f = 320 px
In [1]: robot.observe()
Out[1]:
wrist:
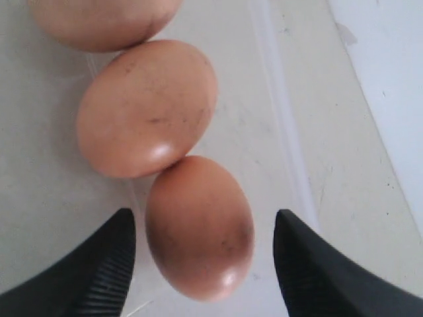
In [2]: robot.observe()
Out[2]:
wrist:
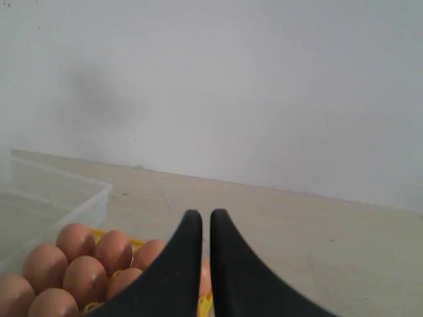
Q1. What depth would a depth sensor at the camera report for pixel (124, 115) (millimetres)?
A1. 686 mm.

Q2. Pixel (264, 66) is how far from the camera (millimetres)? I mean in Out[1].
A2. 199 mm.

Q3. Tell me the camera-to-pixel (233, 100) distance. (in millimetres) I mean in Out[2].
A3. 641 mm.

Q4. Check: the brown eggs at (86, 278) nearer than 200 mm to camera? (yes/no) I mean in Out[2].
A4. No.

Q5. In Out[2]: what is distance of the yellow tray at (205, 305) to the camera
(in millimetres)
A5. 336 mm.

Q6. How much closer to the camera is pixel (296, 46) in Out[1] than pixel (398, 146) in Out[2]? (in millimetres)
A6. 411 mm.

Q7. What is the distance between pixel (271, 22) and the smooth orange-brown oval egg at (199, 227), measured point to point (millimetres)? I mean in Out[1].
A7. 148 mm.

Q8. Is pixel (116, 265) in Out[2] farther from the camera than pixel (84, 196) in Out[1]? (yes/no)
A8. Yes.

